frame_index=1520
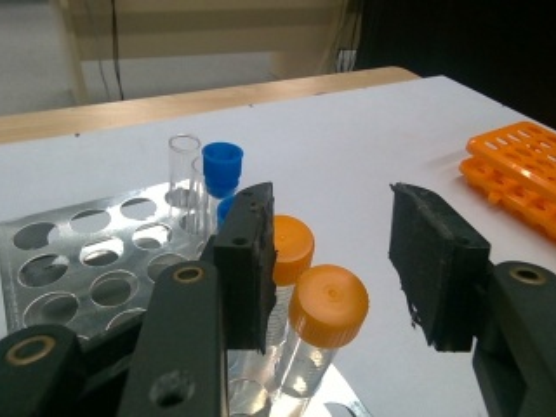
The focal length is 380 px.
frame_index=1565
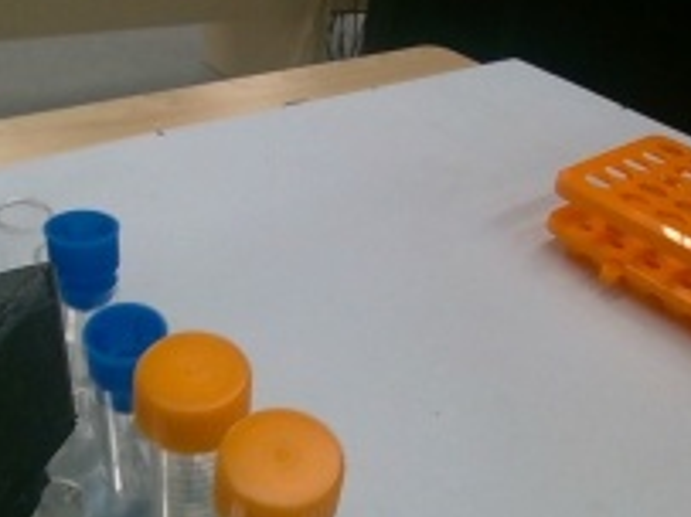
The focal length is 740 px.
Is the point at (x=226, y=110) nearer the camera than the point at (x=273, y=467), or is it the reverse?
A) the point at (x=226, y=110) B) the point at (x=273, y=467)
B
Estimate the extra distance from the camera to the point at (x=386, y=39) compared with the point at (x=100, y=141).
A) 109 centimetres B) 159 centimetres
A
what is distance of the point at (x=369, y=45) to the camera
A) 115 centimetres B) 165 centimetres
B
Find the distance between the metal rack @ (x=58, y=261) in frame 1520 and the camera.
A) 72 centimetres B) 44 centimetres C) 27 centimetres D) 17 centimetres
D
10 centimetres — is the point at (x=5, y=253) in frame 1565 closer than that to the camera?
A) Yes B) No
B
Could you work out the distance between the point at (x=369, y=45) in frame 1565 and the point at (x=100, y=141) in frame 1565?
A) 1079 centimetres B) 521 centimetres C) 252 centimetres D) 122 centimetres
D
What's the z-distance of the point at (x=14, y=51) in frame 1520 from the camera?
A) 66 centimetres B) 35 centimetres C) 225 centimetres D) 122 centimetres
C
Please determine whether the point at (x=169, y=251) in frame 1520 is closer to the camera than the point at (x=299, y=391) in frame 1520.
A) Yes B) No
B
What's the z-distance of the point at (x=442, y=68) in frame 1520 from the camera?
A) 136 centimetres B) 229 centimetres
A
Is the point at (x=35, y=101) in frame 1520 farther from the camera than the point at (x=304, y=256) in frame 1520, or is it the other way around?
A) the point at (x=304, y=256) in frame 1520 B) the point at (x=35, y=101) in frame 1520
B
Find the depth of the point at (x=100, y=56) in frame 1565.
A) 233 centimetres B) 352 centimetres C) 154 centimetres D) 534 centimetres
A
